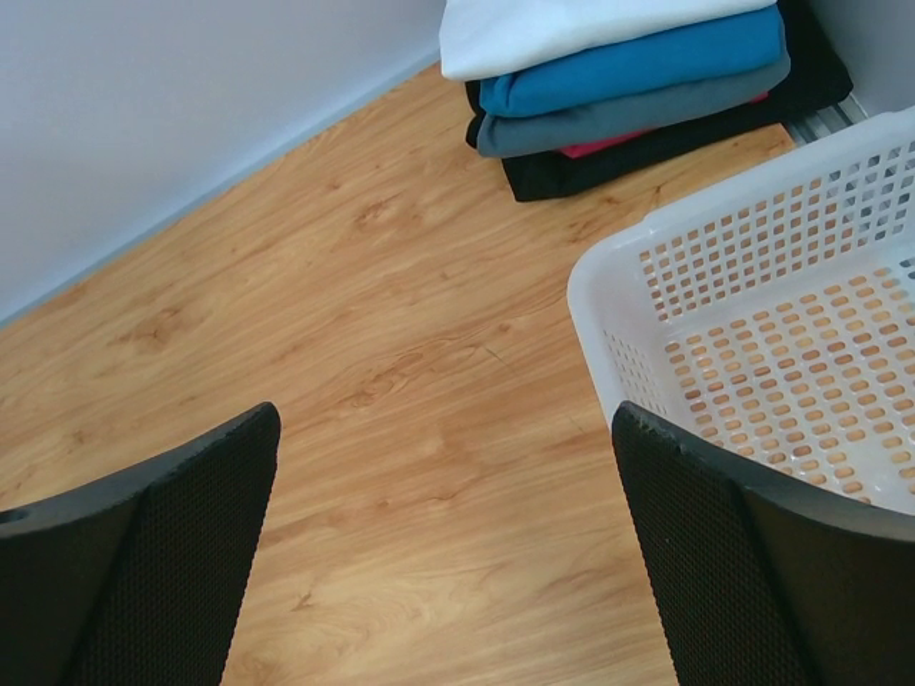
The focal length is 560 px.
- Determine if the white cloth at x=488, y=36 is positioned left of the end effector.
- No.
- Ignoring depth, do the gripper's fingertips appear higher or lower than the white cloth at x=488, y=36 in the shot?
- Lower.
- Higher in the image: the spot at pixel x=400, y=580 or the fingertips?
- The fingertips.
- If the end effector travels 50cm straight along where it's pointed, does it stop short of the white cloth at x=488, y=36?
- No.
